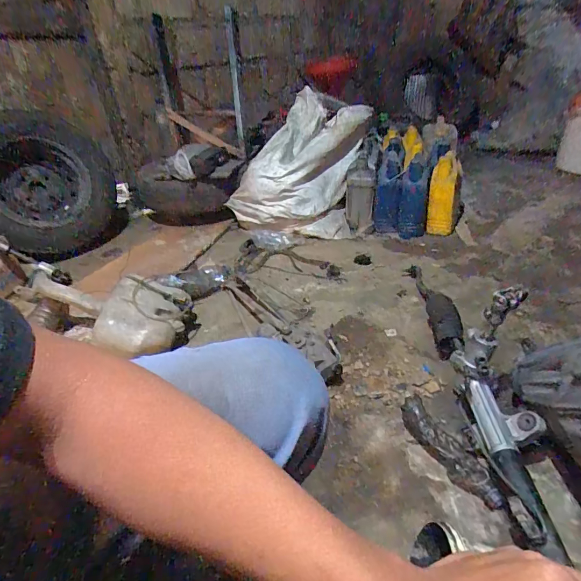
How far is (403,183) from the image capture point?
158.1cm

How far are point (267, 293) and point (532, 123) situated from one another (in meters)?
1.903

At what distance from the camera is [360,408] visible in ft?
2.788

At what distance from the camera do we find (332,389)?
0.895 meters

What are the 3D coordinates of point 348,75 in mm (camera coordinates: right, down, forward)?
(242, -903, 1588)

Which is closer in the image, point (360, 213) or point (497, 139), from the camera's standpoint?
point (360, 213)

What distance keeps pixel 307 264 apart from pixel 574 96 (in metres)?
1.737

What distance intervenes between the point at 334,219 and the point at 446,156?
0.478m

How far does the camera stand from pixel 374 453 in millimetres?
749

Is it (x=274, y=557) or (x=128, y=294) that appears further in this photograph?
(x=128, y=294)

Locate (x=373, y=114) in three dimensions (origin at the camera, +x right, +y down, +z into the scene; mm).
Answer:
(361, -764, 1644)

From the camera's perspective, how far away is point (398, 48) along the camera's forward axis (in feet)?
4.913

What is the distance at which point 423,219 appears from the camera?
5.152 ft

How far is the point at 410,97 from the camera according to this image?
1.744 m

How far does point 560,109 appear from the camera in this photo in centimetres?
197.8

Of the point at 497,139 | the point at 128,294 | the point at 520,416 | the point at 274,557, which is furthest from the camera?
the point at 497,139

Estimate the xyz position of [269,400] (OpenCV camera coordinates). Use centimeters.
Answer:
(-1.6, 8.3, 28.6)

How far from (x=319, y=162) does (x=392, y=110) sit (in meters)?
0.479

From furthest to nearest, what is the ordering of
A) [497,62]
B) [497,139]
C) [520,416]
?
1. [497,139]
2. [497,62]
3. [520,416]

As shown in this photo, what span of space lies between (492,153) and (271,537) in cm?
251.5

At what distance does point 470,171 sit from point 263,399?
239.9cm

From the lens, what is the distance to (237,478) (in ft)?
0.743

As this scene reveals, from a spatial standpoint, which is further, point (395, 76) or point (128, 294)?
point (395, 76)
